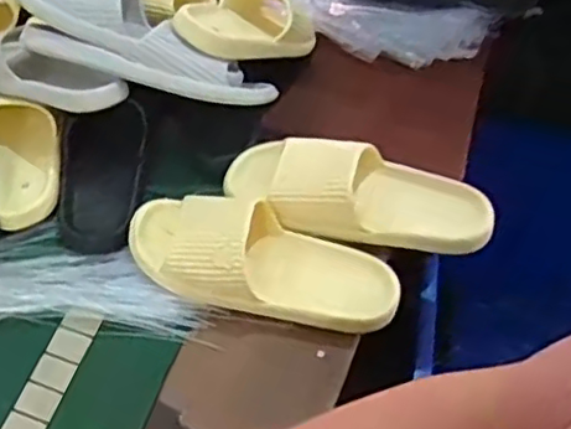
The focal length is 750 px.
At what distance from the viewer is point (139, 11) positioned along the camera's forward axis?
2.800ft

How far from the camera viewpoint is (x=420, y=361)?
89.4cm

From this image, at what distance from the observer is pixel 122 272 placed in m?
0.747

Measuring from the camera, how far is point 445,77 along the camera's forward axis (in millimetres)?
1042

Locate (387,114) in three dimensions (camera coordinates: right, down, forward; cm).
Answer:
(13.2, -13.9, 105.9)

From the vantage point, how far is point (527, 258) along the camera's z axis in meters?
1.243

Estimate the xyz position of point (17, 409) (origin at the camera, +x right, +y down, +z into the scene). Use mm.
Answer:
(-252, 183, 677)

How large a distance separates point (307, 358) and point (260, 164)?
21.2 centimetres

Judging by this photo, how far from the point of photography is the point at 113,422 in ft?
2.244

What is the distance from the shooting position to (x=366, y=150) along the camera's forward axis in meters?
0.795

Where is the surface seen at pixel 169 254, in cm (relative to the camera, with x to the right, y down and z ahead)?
(-11.7, 3.9, 72.8)

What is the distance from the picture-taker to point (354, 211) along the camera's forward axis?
2.485ft

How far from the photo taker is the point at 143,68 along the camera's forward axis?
2.555 feet
